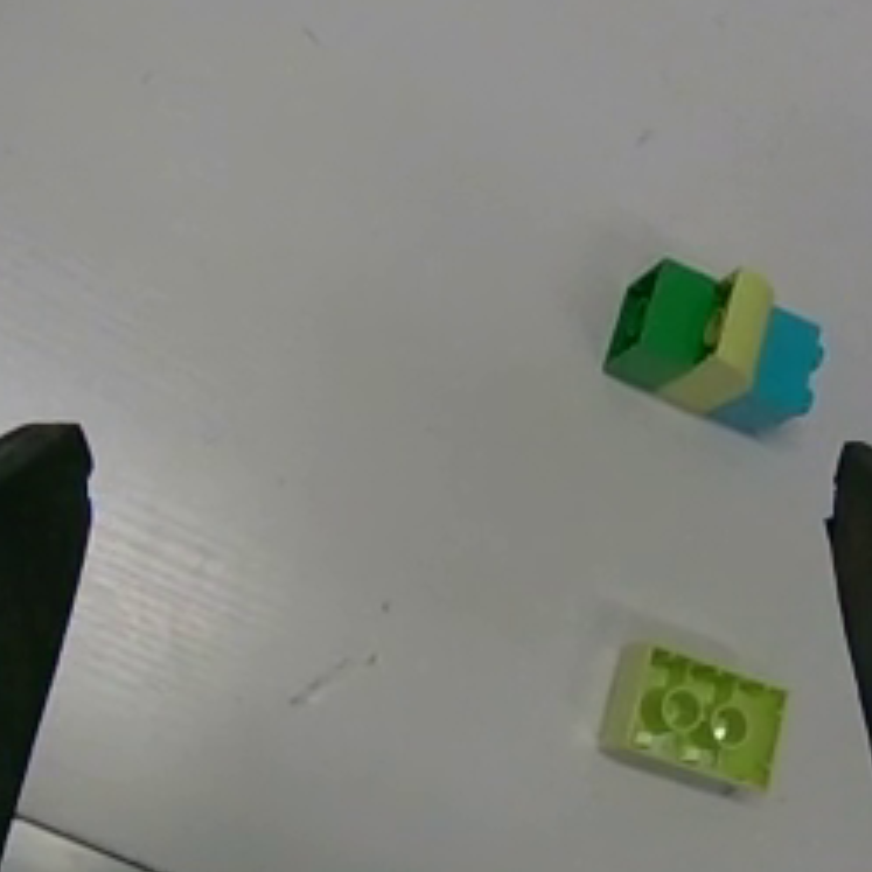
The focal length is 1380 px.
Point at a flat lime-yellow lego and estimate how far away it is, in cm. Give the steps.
Location: (695, 712)
Opposite edges: (612, 692), (775, 746)
Size in pixels = sqrt((775 - 612)**2 + (746 - 692)**2) = 172 px
Actual size ~ 5.2 cm
Distance from the camera = focal length * actual size / size in pixels = 1380 * 5.2 / 172 = 41.7 cm
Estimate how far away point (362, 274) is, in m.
0.429
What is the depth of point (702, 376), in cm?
42.4
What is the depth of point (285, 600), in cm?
39.4
